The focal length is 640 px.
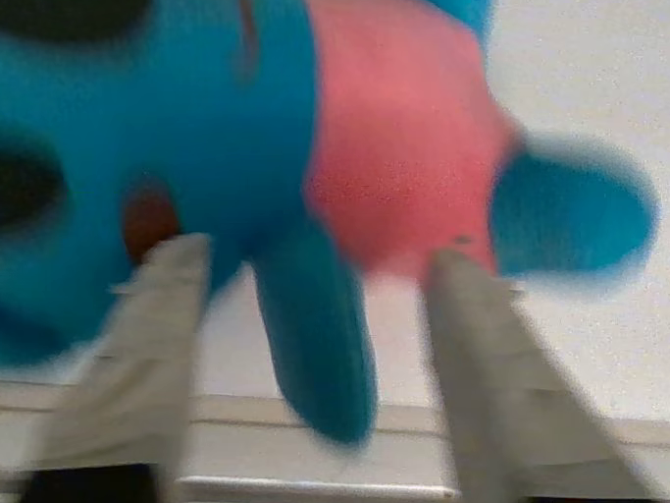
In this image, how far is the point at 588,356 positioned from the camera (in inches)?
9.82

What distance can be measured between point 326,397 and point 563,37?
0.179m

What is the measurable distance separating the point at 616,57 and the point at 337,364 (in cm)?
18.2

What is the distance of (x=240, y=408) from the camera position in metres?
0.217

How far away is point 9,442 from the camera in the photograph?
0.197 meters

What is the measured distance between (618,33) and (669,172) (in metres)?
0.059

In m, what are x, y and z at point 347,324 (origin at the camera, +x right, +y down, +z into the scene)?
(0.003, 0.020, 0.171)

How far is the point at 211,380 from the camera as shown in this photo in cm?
21.4

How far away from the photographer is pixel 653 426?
10.06 inches

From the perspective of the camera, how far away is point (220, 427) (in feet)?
0.705

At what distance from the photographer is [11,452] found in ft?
0.644

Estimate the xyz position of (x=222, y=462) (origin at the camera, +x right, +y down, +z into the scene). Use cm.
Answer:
(-4.0, 7.3, 21.5)

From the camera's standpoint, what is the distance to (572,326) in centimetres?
24.9

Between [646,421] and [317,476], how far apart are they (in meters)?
0.129

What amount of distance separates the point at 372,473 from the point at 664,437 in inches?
4.56

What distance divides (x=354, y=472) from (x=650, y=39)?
0.208 metres

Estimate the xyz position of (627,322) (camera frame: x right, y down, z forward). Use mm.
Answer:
(110, 28, 256)

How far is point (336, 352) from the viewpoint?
0.564ft
